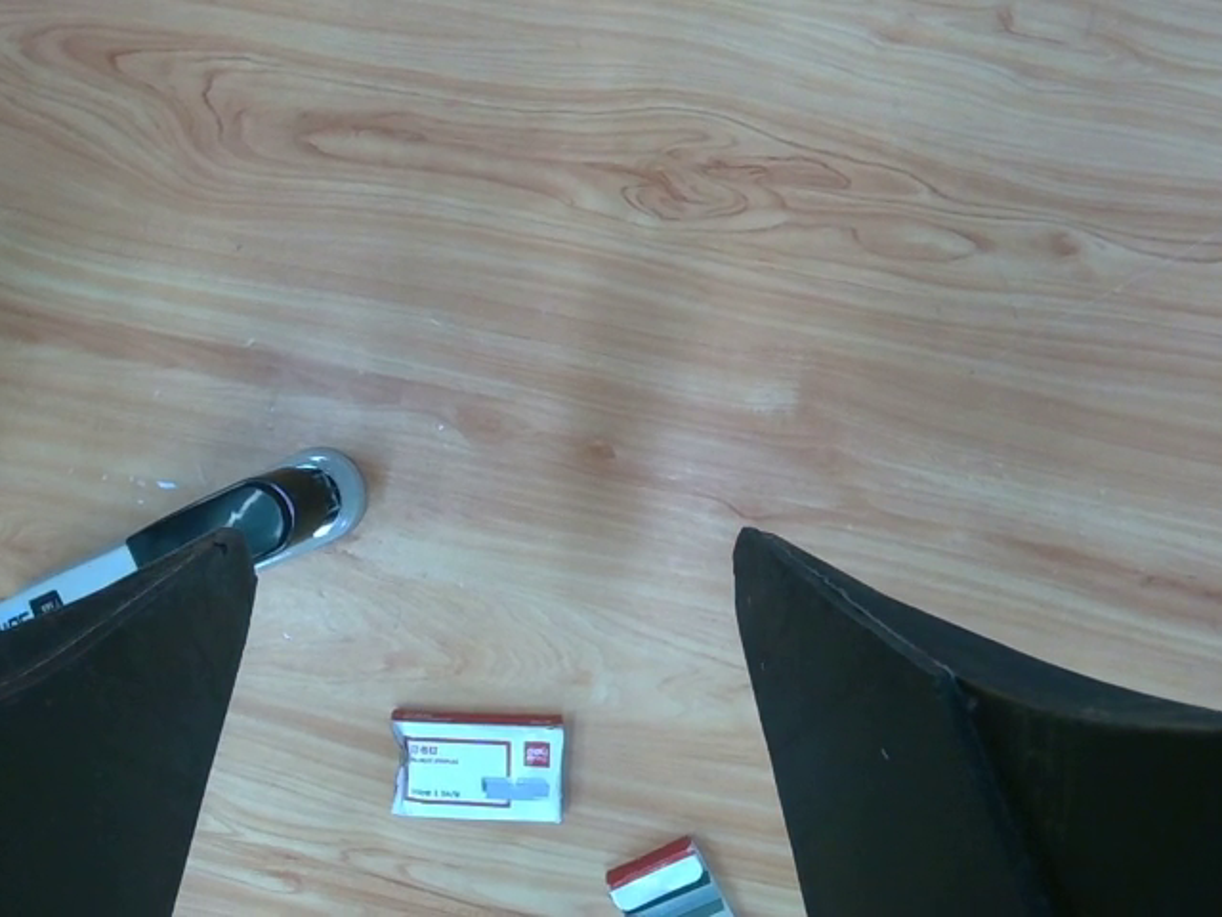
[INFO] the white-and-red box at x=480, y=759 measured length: 0.064 m.
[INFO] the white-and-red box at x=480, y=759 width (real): 0.041 m.
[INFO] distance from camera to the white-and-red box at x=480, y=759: 0.319 m.
